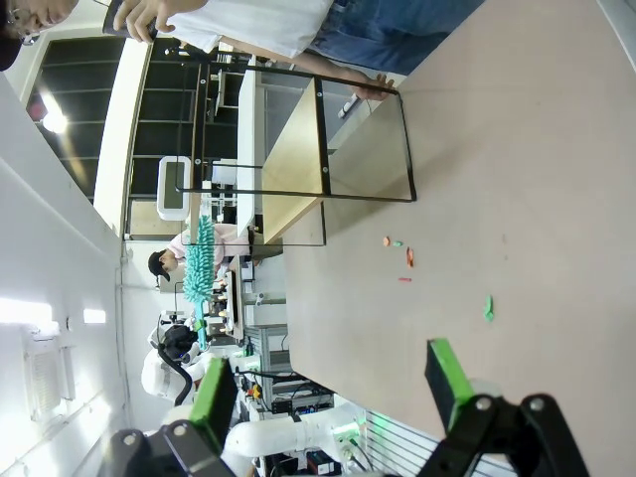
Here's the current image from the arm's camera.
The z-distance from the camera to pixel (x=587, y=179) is 10.8in.
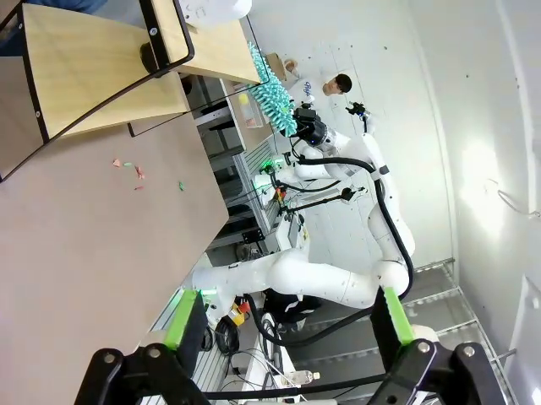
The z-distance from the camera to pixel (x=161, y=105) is 21.5in.
